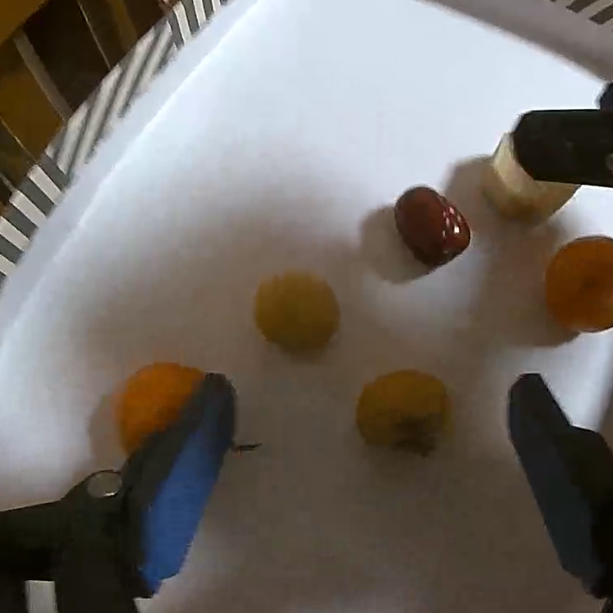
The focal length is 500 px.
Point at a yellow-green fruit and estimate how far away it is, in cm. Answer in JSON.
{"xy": [400, 406], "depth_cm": 13.1}
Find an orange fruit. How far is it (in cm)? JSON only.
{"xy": [592, 276], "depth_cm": 14.3}
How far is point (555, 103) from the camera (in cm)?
20.4
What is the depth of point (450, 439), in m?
0.15
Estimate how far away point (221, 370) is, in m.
0.15
